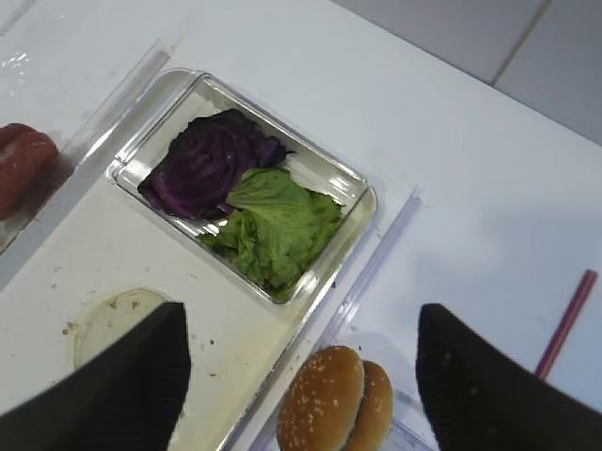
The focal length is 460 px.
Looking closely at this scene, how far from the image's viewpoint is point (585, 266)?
0.430 m

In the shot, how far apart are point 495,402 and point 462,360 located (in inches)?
0.53

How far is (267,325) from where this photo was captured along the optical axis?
41.2 cm

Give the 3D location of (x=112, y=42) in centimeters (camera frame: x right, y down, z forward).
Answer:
(-20.9, -18.5, 50.6)

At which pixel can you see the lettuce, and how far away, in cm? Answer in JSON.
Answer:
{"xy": [278, 225], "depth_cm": 40.2}

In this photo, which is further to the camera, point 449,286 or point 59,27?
point 59,27

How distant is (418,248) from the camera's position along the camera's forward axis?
0.436m

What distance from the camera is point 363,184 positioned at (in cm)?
43.6

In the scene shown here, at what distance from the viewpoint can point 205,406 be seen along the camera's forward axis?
39.2cm

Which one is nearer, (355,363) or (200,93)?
(355,363)

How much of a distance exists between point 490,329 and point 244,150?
0.902ft

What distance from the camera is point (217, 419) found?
0.389 metres

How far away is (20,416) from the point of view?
0.228 feet

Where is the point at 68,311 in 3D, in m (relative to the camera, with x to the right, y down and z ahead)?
(-0.212, 0.090, 0.417)

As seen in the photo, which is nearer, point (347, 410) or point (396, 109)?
point (347, 410)

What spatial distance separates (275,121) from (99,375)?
0.386 metres

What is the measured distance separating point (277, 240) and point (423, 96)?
0.226 metres

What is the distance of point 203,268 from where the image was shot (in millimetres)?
428
